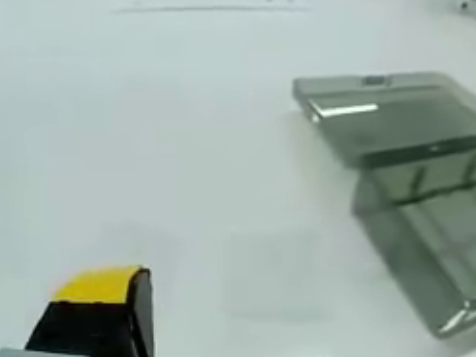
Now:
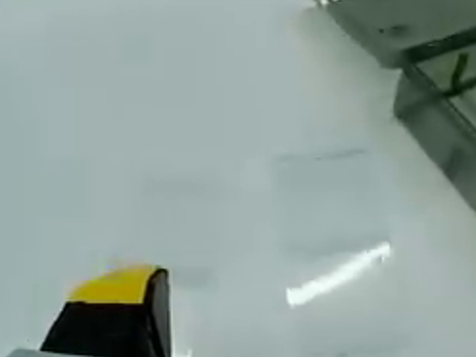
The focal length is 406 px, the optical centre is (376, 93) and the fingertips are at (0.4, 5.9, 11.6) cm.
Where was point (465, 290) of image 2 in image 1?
out of view
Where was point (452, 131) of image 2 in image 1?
[400, 233]
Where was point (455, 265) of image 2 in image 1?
[386, 348]
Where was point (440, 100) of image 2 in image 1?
[394, 207]
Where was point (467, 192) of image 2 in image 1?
[406, 287]
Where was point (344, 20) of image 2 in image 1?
[319, 124]
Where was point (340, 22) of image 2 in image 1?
[316, 126]
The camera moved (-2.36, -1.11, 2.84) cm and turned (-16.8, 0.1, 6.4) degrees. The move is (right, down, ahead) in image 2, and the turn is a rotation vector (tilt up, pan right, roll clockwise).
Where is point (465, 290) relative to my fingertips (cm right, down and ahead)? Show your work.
In image 1: out of view, so can't triangulate
Estimated depth ≈ 17.6 cm
Right of the camera ≈ 4.3 cm
Down from the camera ≈ 9.5 cm
From the fingertips = (right, down, depth) − fingertips = (4.3, 9.5, 17.6) − (0.4, 5.9, 11.6) = (3.9, 3.6, 6.0) cm
Between the fingers? no
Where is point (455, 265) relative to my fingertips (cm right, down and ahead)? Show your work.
In image 1: (386, 348)
Lens distortion: too large to triangulate
Estimated depth ≈ 18.6 cm
Right of the camera ≈ 3.9 cm
Down from the camera ≈ 8.5 cm
From the fingertips = (right, down, depth) − fingertips = (3.9, 8.5, 18.6) − (0.4, 5.9, 11.6) = (3.5, 2.6, 7.0) cm
Between the fingers? no
